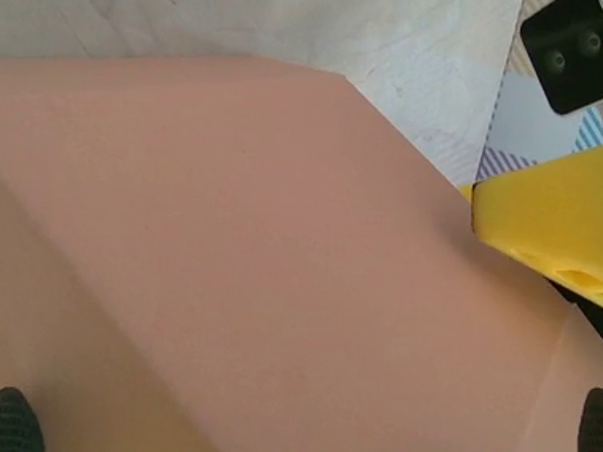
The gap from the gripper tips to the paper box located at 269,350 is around 1.2 cm.
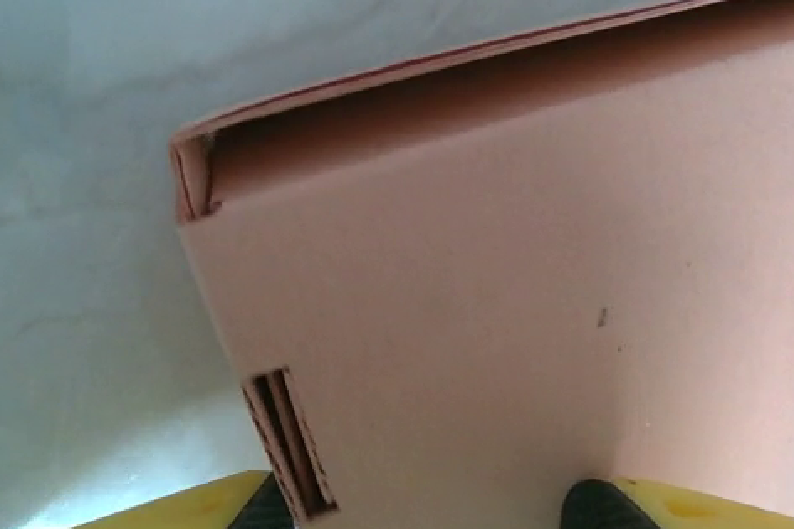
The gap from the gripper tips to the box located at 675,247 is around 4.8 cm.
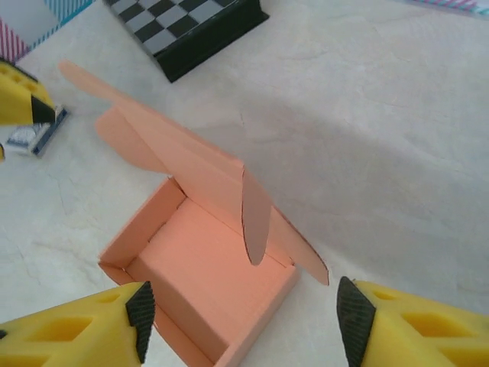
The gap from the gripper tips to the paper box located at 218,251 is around 19.9 cm.
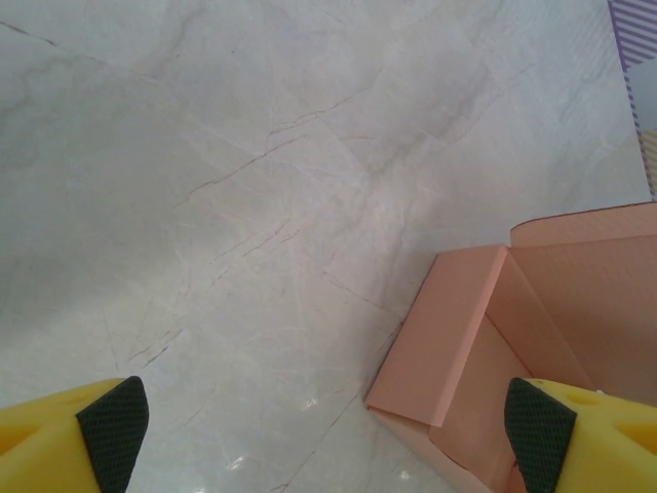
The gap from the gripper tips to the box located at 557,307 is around 18.4 cm.
